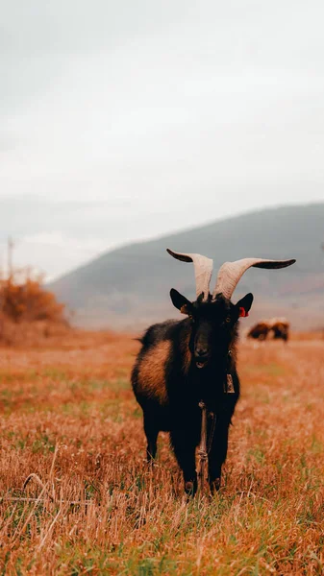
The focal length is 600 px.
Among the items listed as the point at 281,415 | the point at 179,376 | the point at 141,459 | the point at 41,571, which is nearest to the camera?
the point at 41,571

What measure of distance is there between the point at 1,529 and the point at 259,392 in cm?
982

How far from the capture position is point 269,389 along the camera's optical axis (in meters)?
13.8

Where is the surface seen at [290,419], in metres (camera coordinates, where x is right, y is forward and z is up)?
(2.05, 9.49, -2.08)

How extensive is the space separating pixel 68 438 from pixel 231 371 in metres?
2.58

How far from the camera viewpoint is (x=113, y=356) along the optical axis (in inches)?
829

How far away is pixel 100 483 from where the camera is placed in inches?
199

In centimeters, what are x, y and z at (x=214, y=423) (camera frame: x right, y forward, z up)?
(46, 518, -118)

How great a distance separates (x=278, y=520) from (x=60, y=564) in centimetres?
167

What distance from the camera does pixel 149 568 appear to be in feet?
11.4

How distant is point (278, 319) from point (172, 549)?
112 ft

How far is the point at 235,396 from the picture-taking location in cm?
527

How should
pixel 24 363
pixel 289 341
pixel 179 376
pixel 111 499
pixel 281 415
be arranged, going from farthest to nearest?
pixel 289 341, pixel 24 363, pixel 281 415, pixel 179 376, pixel 111 499

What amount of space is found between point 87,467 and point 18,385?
689 cm

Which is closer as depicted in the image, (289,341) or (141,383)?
(141,383)

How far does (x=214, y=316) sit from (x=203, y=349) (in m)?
0.35

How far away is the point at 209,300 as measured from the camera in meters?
4.78

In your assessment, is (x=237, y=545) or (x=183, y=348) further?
(x=183, y=348)

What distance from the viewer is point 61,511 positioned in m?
3.98

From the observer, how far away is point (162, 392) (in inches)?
222

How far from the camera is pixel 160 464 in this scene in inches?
234

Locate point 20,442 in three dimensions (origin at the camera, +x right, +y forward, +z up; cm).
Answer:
(-153, 649, -168)

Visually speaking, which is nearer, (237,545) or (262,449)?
(237,545)
